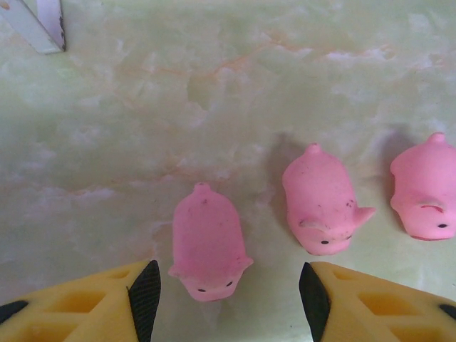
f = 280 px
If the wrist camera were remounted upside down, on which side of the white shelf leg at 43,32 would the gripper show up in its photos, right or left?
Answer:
left
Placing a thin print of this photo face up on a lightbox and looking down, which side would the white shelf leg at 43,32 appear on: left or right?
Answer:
left
